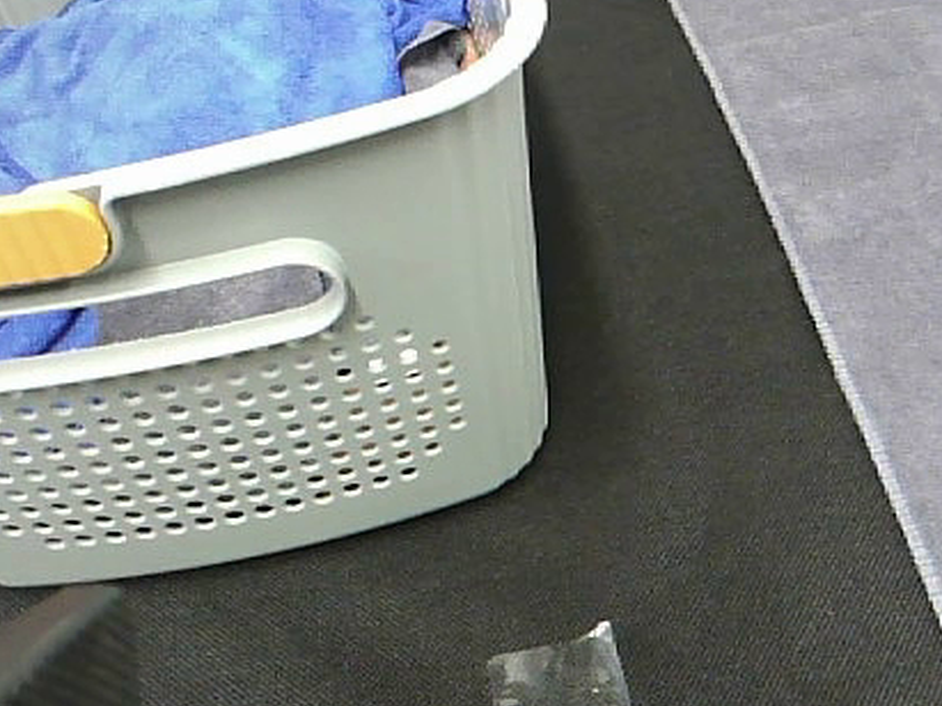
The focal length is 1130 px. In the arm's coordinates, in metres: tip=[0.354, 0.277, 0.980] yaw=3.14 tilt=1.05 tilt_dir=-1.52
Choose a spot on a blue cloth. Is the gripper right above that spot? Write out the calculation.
Blue cloth: at (175, 60)
Where the gripper would land: below the image
Gap right in the image ≈ -0.158 m
Gap up in the image ≈ 0.319 m
Image right, in the arm's axes = (cos(yaw), sin(yaw)) = (cos(3.14), sin(3.14)) = (-1.000, 0.002)
Image up, in the arm's axes = (-sin(yaw), cos(yaw)) = (-0.002, -1.000)
Move = gap right × image right + gap up × image up = -0.158 × (-1.000, 0.002) + 0.319 × (-0.002, -1.000) = (0.157, -0.319) m
Target = tip + move = (0.354, 0.277) + (0.157, -0.319) = (0.511, -0.042) m
Length of the move = √(0.157² + (-0.319)²) = 0.356 m
Lined up (within 0.02 m)? 0.356 ≥ 0.02, so no
